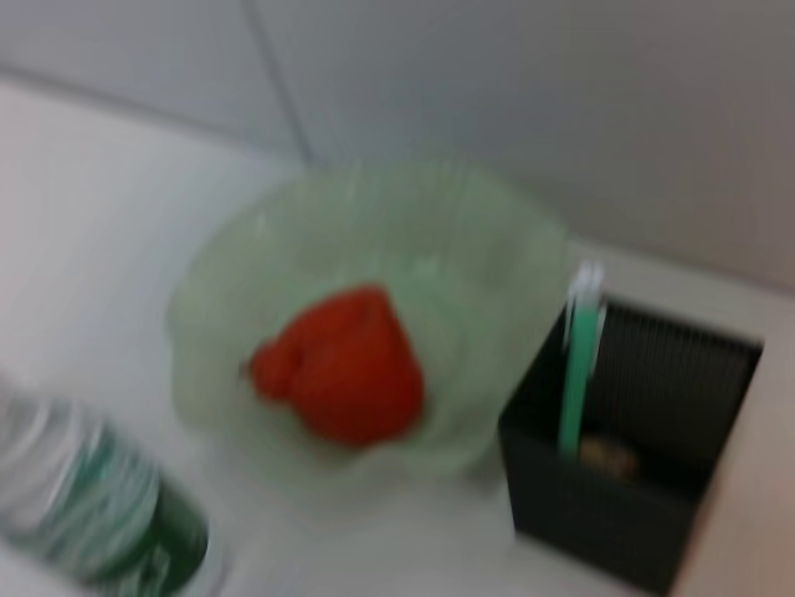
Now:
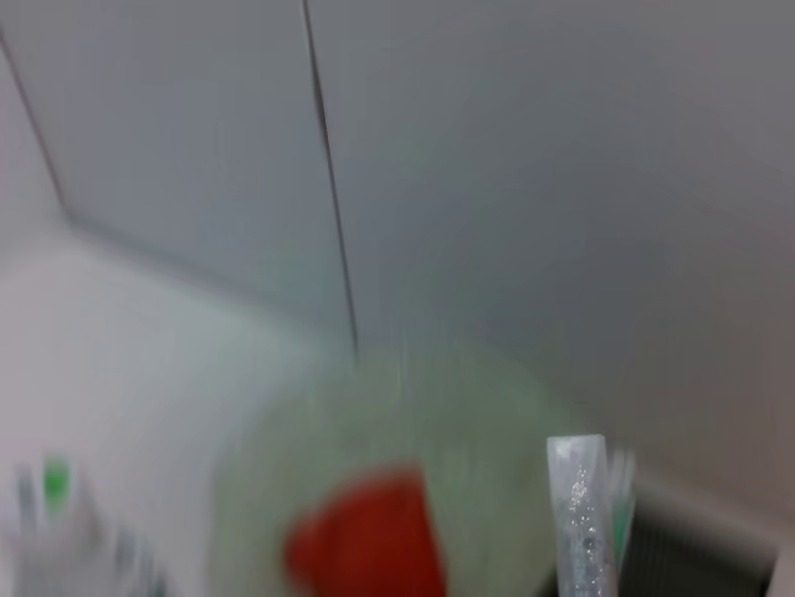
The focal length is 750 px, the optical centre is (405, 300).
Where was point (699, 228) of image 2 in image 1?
out of view
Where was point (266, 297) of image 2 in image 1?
[194, 66]
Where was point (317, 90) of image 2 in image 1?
out of view
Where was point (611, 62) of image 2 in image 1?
out of view
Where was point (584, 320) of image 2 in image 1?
[551, 56]
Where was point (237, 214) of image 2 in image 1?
out of view
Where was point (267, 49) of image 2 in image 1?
out of view
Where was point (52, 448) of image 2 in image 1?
[2, 261]
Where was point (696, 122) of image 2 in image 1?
out of view
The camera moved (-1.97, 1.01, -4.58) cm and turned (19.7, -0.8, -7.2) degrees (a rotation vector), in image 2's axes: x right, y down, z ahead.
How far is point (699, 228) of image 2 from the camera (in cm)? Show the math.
Match in image 1: out of view, so can't triangulate
Depth ≈ 35.9 cm
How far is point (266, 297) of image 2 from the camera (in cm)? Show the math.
Match in image 1: (194, 66)
Lens distortion: small
Corrected for the turn = (194, 66) rotated by (-19.7, 0.8, 7.2) degrees = (229, 308)
Parallax in x = 229 - 266 = -37 px
Pixels from centre = 229 - 405 = -176 px
Depth = (focal length × move right - pixels from centre × move ahead) / parallax = (750 × (-1.97) - (-176) × (-4.58)) / (-37) = (-1477.5 - 806.08) / (-37) = -2283.58 / (-37) = 61.7 cm
